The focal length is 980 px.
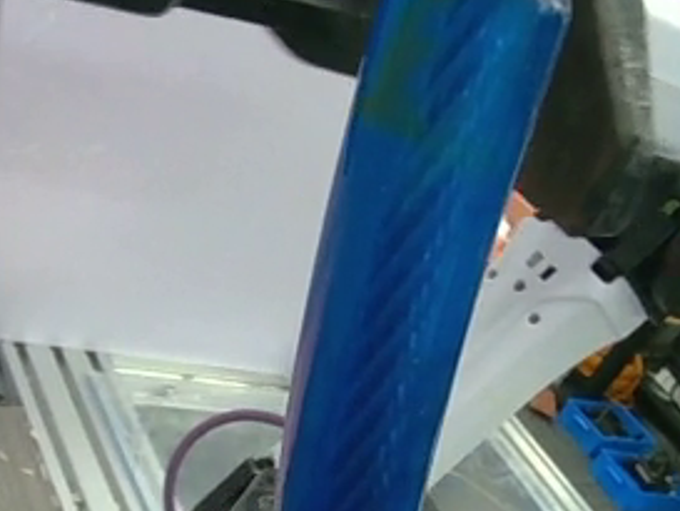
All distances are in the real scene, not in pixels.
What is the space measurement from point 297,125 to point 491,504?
40.9 centimetres

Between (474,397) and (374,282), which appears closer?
(374,282)

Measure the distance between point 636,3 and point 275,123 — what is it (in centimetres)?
61.7

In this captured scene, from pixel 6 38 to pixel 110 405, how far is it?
0.278 meters

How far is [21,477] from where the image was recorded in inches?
24.48

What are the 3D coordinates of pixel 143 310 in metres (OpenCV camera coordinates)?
(-0.157, 0.045, 0.783)

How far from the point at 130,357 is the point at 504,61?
76.9cm

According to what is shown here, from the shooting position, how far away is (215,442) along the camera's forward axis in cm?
76.4

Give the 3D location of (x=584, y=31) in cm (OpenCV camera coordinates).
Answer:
(3.0, -2.7, 12.4)

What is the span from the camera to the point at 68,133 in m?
0.663

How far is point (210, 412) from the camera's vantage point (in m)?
0.798

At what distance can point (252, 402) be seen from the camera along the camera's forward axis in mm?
839

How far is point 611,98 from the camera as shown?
12.0cm

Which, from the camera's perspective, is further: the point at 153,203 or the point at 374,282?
the point at 153,203

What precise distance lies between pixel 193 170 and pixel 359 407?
2.187ft

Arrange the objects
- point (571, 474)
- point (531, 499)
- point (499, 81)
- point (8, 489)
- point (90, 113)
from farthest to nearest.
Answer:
point (571, 474) > point (531, 499) > point (90, 113) > point (8, 489) > point (499, 81)

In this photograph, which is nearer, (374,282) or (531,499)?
(374,282)

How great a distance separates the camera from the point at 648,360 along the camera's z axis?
4.111m

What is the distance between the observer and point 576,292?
44.5cm

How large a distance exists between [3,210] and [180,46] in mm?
163

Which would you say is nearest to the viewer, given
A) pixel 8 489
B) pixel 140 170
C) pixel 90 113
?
pixel 8 489

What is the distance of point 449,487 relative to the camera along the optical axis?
2.933 feet

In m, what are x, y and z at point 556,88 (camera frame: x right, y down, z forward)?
(0.028, -0.021, 0.128)
